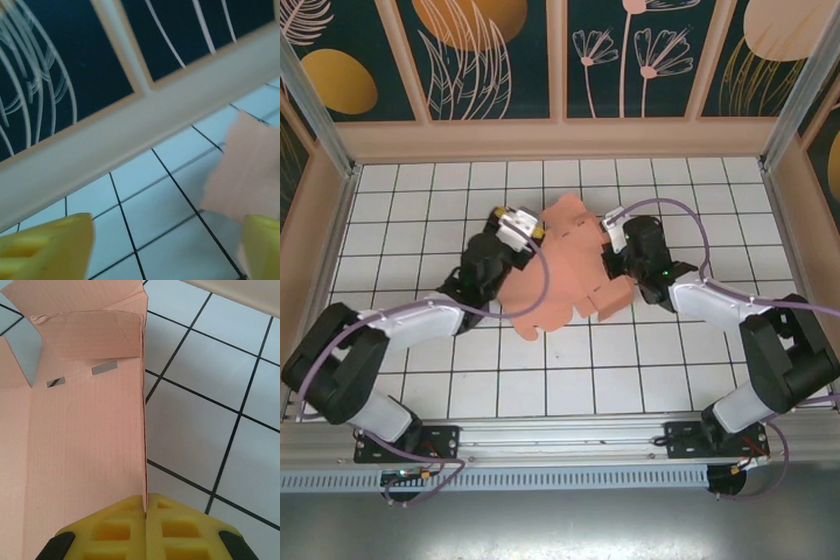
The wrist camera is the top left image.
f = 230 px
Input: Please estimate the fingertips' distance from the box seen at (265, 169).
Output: My estimate: 15.0 cm.
